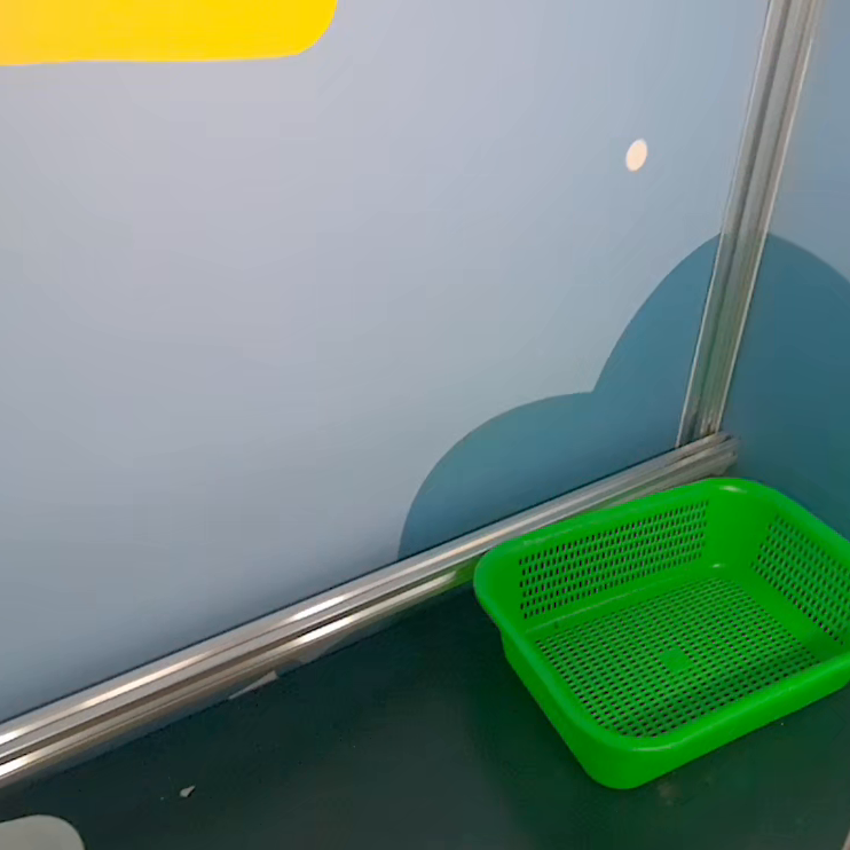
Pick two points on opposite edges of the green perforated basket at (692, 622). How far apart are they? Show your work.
Physical size: about 25.0 cm
Opposite edges: (647, 499), (758, 728)
Size in pixels = sqrt((758 - 647)^2 + (728 - 499)^2) = 254 px
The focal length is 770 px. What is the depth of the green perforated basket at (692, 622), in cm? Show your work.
Depth = focal length * physical size / size in pixels = 770 * 25.0 / 254 = 75.8 cm
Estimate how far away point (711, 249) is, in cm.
82.4
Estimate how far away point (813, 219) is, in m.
0.772
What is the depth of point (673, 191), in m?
0.749
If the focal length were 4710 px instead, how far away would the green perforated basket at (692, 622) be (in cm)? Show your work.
Depth = focal length * physical size / size in pixels = 4710 * 25.0 / 254 = 463.6 cm
